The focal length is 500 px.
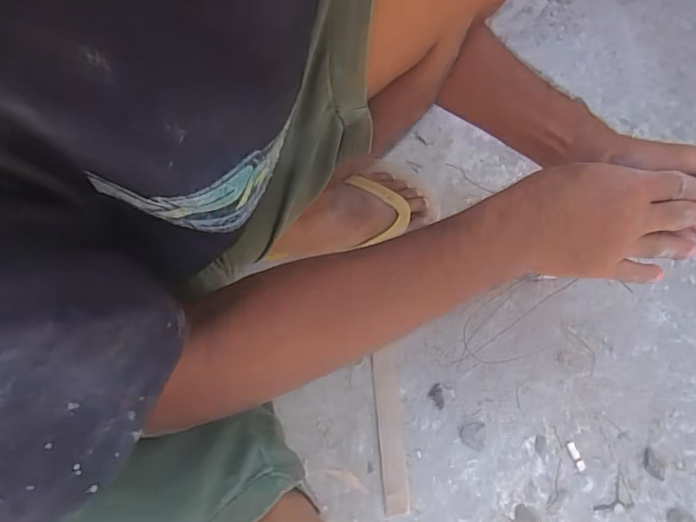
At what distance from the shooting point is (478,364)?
58.9 centimetres

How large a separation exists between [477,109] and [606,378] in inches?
14.33

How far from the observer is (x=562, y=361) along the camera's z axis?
0.58 m

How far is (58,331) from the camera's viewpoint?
188 mm

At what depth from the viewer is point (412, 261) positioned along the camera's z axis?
1.007ft

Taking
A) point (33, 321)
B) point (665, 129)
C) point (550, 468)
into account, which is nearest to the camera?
point (33, 321)

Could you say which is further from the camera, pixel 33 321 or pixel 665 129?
pixel 665 129

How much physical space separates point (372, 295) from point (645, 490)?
1.450 feet

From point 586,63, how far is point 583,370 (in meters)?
0.48

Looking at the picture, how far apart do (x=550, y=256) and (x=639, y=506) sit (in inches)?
15.27

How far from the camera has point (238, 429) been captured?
346 millimetres

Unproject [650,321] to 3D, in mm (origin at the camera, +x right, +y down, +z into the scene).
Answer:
(379, 75, 572)

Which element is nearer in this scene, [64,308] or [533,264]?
[64,308]

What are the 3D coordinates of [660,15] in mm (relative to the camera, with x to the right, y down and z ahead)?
(529, -417, 759)

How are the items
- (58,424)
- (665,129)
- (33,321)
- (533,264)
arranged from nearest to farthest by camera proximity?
(33,321) → (58,424) → (533,264) → (665,129)

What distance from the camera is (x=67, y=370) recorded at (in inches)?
8.11

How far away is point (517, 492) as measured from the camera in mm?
535

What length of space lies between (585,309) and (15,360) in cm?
57.4

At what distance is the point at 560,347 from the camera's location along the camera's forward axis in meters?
0.58

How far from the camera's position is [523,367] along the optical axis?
58.2 cm

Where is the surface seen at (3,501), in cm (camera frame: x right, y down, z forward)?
(-11.5, 8.3, 19.8)

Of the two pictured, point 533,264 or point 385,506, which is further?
point 385,506

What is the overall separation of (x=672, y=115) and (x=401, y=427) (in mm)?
607
